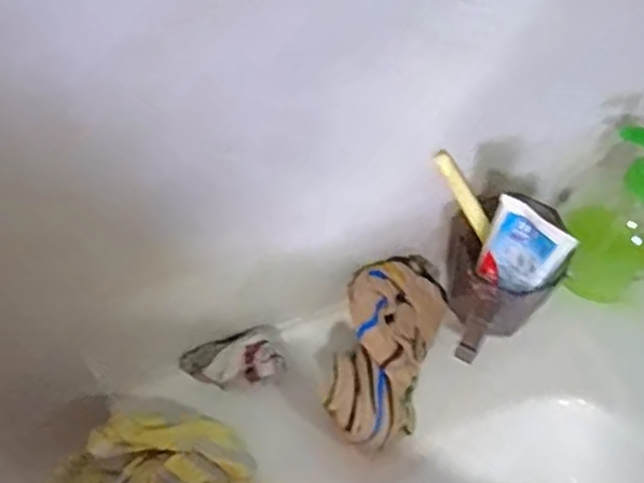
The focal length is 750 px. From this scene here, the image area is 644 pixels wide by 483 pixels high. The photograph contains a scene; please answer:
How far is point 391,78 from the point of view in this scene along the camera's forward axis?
398 mm

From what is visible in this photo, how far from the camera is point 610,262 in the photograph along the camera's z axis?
0.585 metres

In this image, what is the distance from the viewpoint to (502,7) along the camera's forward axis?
0.384m

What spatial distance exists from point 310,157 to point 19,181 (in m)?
0.152

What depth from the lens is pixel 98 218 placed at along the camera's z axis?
0.420 metres

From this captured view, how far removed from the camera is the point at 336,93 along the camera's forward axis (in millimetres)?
391

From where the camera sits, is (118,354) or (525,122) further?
(118,354)

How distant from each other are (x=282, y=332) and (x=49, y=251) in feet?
0.702

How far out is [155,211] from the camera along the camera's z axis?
16.79 inches

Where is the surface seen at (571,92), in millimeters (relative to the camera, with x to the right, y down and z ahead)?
(161, -96, 476)

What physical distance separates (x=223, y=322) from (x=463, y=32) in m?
0.282

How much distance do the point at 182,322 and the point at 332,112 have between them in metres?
0.216

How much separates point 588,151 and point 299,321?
258 millimetres

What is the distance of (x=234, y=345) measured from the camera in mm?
562

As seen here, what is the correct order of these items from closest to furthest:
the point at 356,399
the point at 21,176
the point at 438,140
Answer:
1. the point at 21,176
2. the point at 438,140
3. the point at 356,399

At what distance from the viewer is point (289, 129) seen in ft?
1.317

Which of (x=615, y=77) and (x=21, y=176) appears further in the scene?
(x=615, y=77)

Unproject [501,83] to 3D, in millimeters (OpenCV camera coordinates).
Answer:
(106, -94, 440)

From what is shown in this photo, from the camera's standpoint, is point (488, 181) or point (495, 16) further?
point (488, 181)

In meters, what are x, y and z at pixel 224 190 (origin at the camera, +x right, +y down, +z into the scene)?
(-0.054, -0.029, 0.424)

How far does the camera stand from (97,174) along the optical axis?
0.389 meters

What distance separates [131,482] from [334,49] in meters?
0.302

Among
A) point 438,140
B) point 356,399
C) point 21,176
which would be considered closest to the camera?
point 21,176
